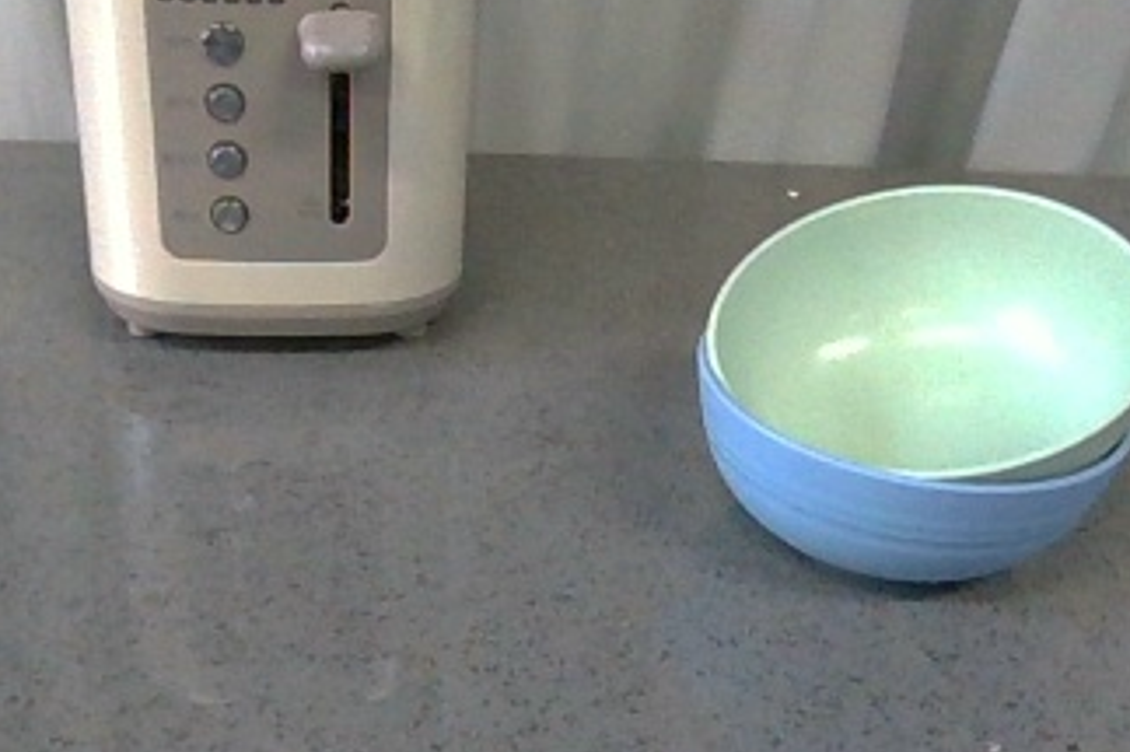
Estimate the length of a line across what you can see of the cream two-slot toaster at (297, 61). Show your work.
Physical span: about 14.1 cm
Opposite edges: (75, 61), (470, 61)
Span in pixels = 470 - 75 = 395 px
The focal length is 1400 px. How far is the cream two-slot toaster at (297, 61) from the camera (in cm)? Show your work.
Distance from the camera = focal length * physical span / span in pixels = 1400 * 14.1 / 395 = 50.0 cm
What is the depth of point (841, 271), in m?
0.47
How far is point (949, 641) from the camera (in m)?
0.42
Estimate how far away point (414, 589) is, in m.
0.43
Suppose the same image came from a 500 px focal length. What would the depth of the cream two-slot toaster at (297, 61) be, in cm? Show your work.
Distance from the camera = focal length * physical span / span in pixels = 500 * 14.1 / 395 = 17.8 cm
